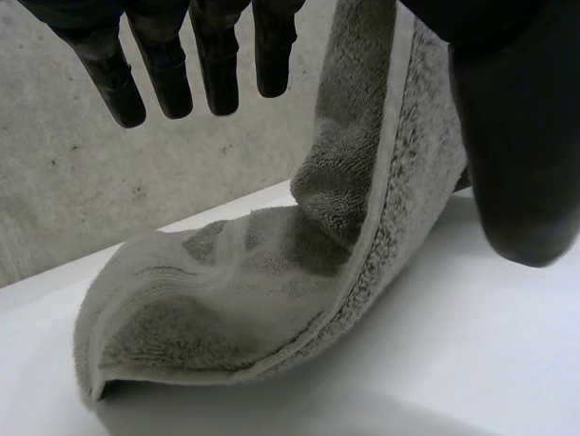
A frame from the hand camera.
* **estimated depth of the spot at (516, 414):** 163 mm
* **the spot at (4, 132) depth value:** 522 mm
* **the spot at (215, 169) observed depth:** 765 mm
